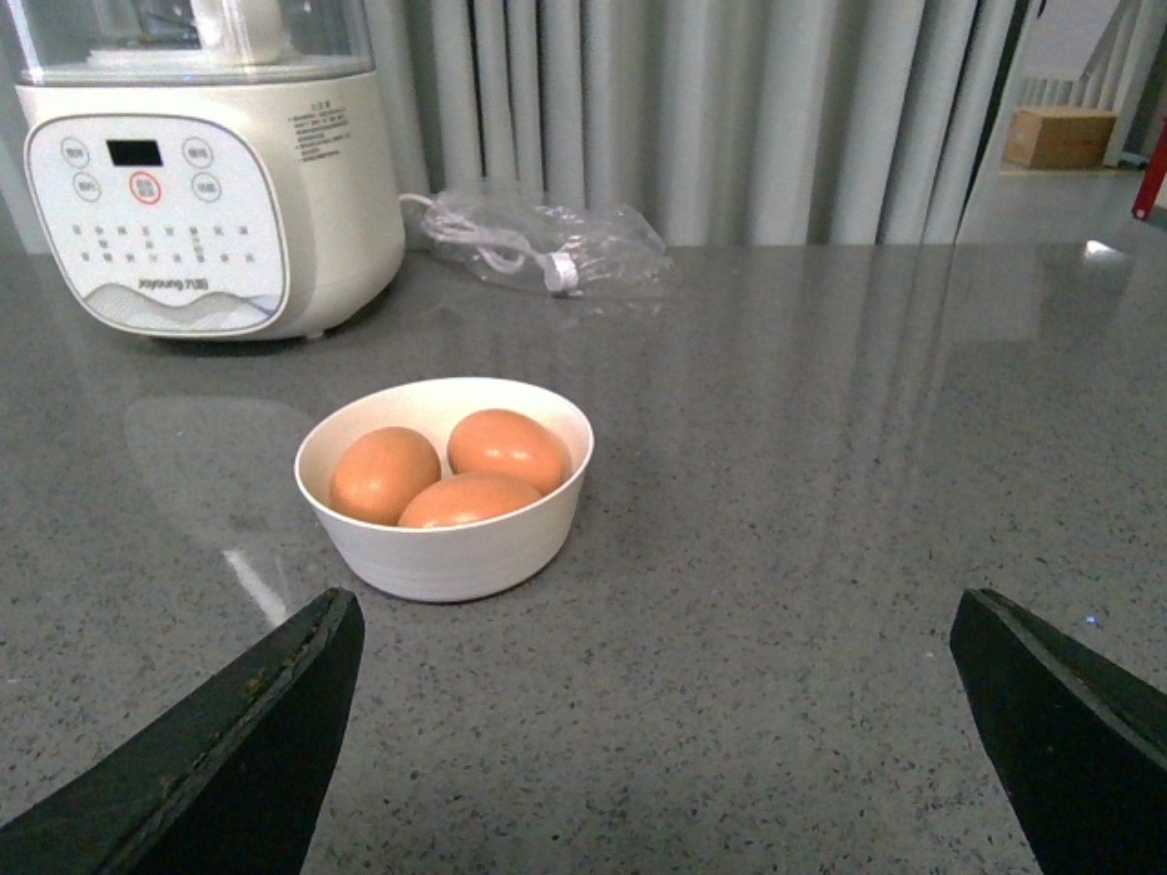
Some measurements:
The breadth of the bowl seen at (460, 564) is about 10.3 cm.
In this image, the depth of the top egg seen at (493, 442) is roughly 30.2 cm.
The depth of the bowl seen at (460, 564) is 25.4 cm.
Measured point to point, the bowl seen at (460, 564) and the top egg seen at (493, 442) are 6.5 cm apart.
